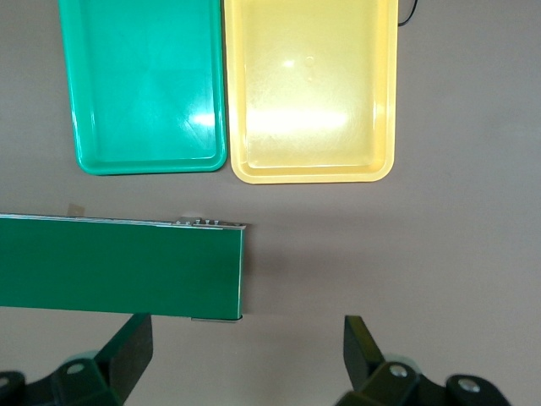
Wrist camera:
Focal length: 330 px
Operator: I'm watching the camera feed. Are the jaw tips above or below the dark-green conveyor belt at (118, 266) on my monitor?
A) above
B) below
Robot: B)
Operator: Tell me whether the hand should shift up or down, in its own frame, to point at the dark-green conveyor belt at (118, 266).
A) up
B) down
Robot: B)
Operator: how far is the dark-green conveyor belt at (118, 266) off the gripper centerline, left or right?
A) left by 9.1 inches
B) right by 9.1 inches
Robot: A)
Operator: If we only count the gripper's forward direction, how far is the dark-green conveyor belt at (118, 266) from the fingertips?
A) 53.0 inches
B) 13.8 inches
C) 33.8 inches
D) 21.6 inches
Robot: B)
